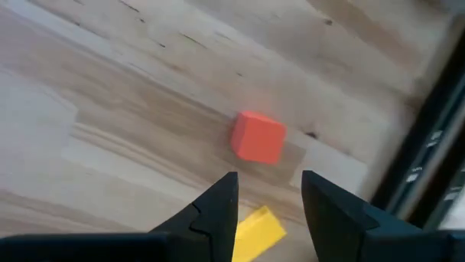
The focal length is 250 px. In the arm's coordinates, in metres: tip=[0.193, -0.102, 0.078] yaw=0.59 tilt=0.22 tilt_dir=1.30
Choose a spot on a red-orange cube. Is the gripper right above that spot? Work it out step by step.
Red-orange cube: at (259, 138)
Going straight down, the gripper lands at: (249, 145)
Error right in the image: about 0.007 m
Error up in the image: about 0.005 m
Image right, in the arm's axes = (cos(yaw), sin(yaw)) = (cos(0.59), sin(0.59)) = (0.831, 0.556)
Image up, in the arm's axes = (-sin(yaw), cos(yaw)) = (-0.556, 0.831)
Move = error right * image right + error up * image up = 0.007 * (0.831, 0.556) + 0.005 * (-0.556, 0.831) = (0.003, 0.008) m
New position = tip + move = (0.193, -0.102) + (0.003, 0.008) = (0.196, -0.094) m
Length of the move = sqrt(0.003^2 + 0.008^2) = 0.009 m
Lined up (within 0.02 m)? 0.009 < 0.02, so yes
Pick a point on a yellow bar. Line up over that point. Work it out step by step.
Yellow bar: at (252, 230)
Going straight down, the gripper lands at: (249, 145)
Error right in the image: about 0.006 m
Error up in the image: about -0.076 m
Image right, in the arm's axes = (cos(yaw), sin(yaw)) = (cos(0.59), sin(0.59)) = (0.831, 0.556)
Image up, in the arm's axes = (-sin(yaw), cos(yaw)) = (-0.556, 0.831)
Move = error right * image right + error up * image up = 0.006 * (0.831, 0.556) + (-0.076) * (-0.556, 0.831) = (0.047, -0.060) m
New position = tip + move = (0.193, -0.102) + (0.047, -0.060) = (0.240, -0.162) m
Length of the move = sqrt(0.047^2 + (-0.060)^2) = 0.076 m
Lined up before moving (within 0.02 m)? 0.076 >= 0.02, so no
